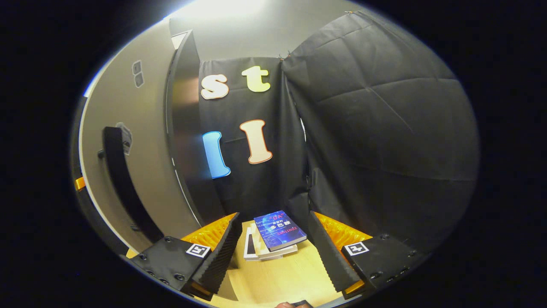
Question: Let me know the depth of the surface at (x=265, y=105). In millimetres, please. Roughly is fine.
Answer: 902 millimeters.

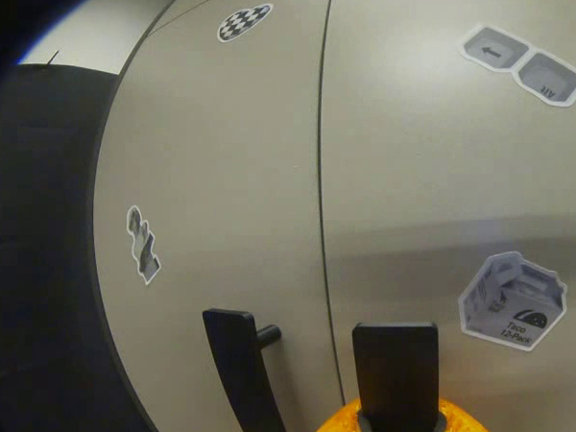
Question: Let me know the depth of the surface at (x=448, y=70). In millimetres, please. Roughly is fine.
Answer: 116 millimeters.

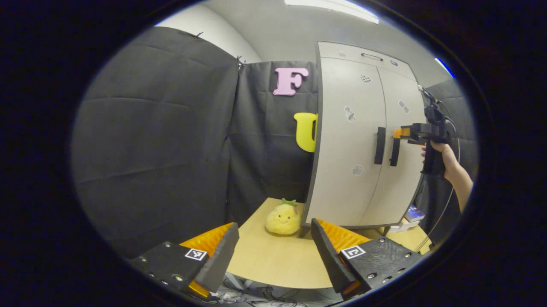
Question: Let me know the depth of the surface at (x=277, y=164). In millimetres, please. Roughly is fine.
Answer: 1003 millimeters.

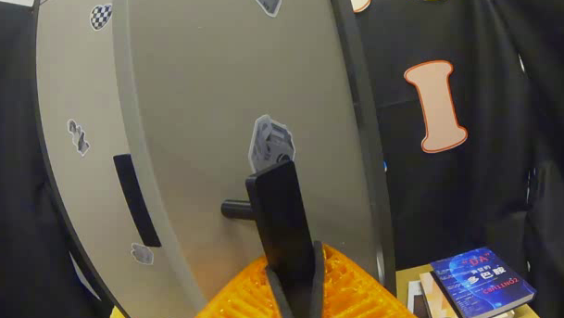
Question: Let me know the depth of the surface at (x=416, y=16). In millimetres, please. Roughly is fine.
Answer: 769 millimeters.

